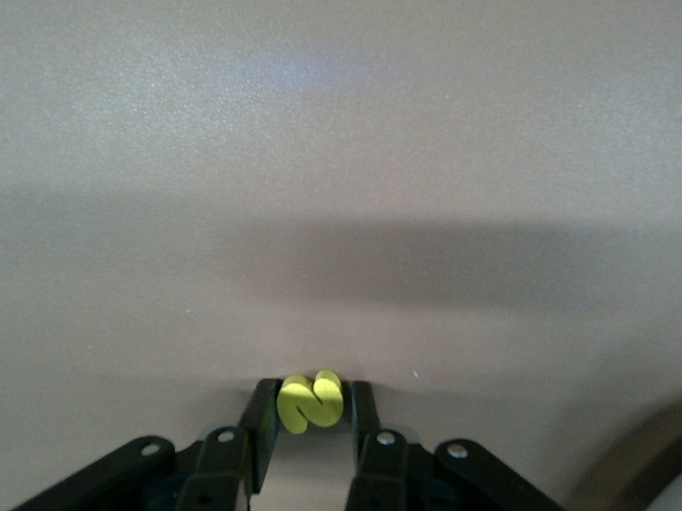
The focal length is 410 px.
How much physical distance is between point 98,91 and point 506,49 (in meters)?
0.136

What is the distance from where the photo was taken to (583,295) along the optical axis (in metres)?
0.147

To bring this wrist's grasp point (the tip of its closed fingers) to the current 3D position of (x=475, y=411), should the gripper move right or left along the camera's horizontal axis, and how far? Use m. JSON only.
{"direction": "right", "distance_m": 0.061}

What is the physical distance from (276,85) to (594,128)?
0.352ft

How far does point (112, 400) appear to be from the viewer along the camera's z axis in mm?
158

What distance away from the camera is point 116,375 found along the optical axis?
0.156 meters

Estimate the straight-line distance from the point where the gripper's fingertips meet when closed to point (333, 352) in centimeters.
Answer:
2.8

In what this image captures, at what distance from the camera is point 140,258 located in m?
0.148

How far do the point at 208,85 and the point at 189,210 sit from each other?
0.043 meters

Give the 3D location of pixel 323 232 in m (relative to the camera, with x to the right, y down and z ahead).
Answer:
(-0.007, -0.009, 0.145)

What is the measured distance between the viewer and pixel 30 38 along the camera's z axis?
13.6cm

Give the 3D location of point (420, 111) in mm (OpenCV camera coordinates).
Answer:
(26, -49, 137)

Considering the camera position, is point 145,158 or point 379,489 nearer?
point 379,489

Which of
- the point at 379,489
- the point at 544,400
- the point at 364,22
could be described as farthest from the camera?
the point at 544,400

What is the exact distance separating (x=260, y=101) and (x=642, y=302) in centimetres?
15.2

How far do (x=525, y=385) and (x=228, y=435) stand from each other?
0.353ft

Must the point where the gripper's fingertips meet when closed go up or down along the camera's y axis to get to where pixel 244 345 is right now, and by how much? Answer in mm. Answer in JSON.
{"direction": "up", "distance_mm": 27}

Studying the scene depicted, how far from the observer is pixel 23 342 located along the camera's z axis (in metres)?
0.154

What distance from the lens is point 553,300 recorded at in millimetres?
148

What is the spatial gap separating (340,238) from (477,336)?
6.2cm

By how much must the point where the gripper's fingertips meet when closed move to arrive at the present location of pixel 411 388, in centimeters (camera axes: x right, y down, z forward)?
(3.6, -1.1, -0.9)

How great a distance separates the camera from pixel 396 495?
0.288 feet

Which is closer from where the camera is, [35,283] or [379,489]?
[379,489]

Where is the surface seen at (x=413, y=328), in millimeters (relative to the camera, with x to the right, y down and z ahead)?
(26, 26, 150)

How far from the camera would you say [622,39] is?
0.132m

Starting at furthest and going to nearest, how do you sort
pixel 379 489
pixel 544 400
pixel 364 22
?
pixel 544 400
pixel 364 22
pixel 379 489
